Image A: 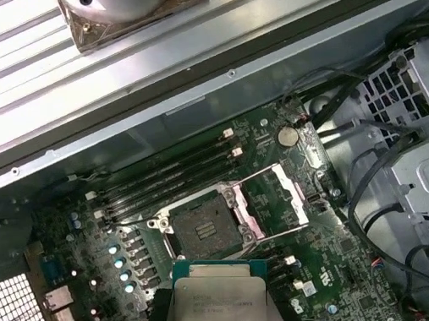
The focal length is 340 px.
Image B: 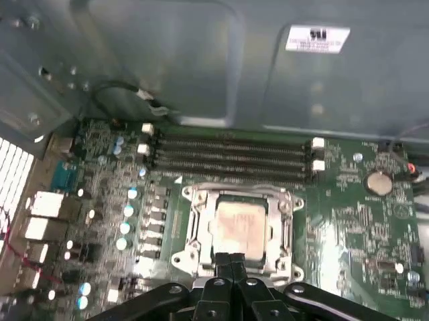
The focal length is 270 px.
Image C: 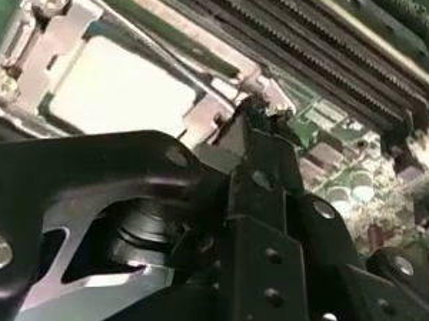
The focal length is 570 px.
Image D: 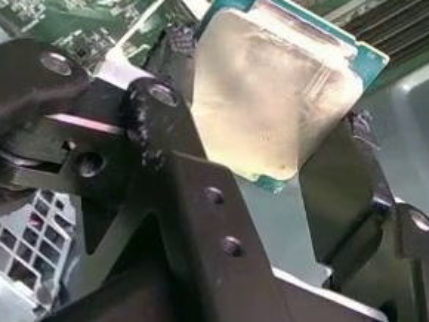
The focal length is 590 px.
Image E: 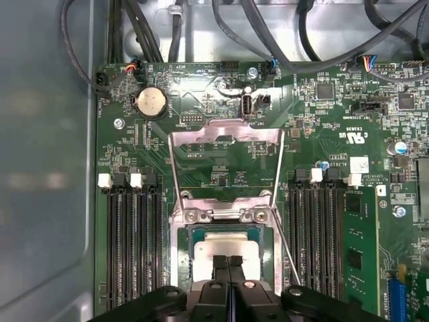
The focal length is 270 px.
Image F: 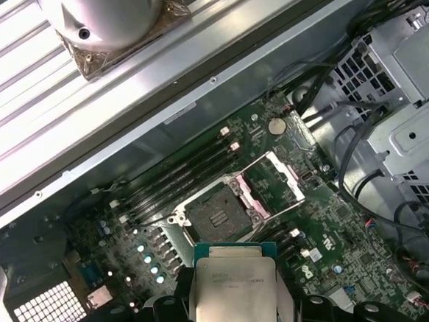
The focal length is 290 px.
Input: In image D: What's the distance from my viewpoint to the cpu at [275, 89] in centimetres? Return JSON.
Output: {"result_cm": 14}
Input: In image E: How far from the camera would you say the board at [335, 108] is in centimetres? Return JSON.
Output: {"result_cm": 19}
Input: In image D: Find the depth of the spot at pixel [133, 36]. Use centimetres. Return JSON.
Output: {"result_cm": 32}
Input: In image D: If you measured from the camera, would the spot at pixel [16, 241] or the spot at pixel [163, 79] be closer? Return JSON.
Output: {"result": "spot at pixel [163, 79]"}
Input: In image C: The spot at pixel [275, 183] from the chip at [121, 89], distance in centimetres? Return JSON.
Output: {"result_cm": 8}
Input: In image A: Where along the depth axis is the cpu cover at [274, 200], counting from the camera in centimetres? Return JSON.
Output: {"result_cm": 34}
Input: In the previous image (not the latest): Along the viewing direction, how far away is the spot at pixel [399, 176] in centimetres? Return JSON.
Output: {"result_cm": 18}
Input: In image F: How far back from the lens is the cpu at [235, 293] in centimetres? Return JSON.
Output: {"result_cm": 15}
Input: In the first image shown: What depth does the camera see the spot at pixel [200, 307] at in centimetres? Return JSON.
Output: {"result_cm": 15}
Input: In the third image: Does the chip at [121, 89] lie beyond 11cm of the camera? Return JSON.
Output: {"result": true}
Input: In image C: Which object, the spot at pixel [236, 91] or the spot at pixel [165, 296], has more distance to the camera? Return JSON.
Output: {"result": "spot at pixel [236, 91]"}
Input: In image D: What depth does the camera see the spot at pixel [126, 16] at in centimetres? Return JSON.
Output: {"result_cm": 31}
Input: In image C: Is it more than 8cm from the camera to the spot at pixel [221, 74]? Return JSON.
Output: {"result": true}
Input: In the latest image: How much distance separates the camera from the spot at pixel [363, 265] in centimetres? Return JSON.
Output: {"result_cm": 32}
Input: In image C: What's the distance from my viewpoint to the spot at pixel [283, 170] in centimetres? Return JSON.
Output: {"result_cm": 13}
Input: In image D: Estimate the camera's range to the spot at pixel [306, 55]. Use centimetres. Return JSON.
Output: {"result_cm": 14}
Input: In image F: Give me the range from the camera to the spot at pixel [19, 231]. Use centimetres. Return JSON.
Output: {"result_cm": 24}
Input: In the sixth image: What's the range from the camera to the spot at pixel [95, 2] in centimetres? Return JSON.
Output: {"result_cm": 30}
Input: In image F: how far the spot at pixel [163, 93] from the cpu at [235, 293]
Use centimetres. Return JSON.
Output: {"result_cm": 13}
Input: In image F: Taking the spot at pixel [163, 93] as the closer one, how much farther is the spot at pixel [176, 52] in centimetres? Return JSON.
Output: {"result_cm": 19}
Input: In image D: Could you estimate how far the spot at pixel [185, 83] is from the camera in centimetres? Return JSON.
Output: {"result_cm": 13}
